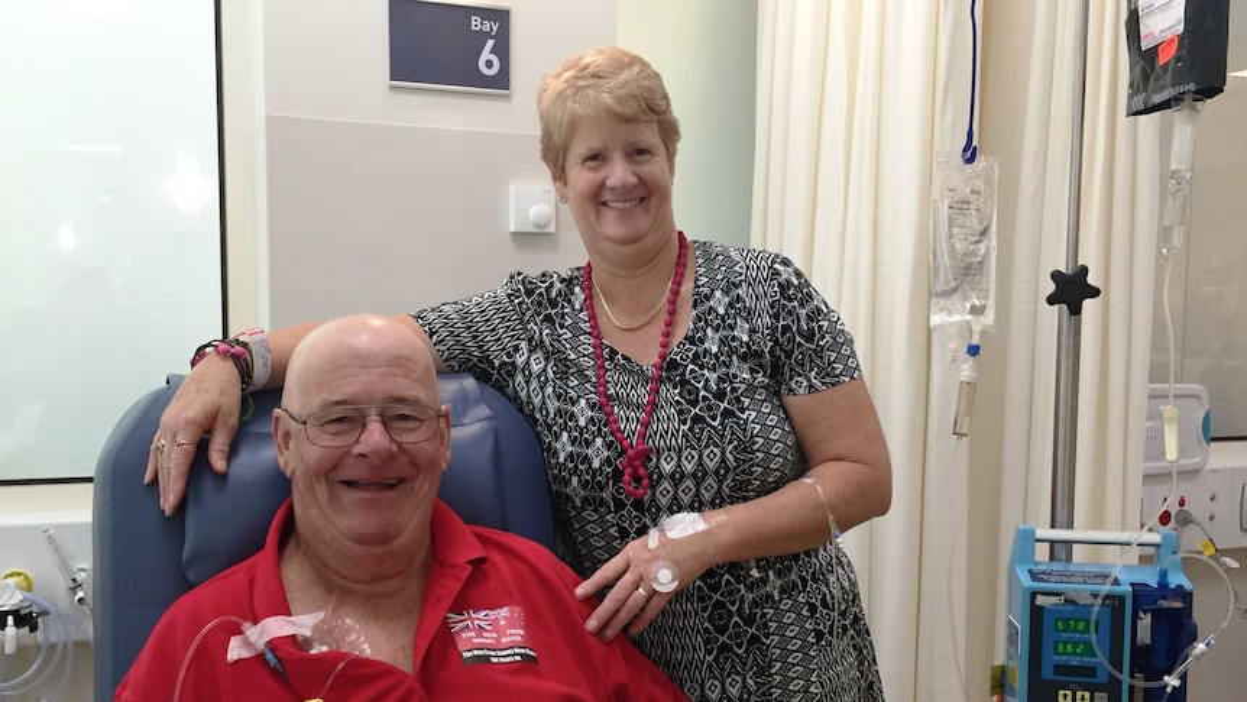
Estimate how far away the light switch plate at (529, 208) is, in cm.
203.1
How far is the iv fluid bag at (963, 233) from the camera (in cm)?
165.6
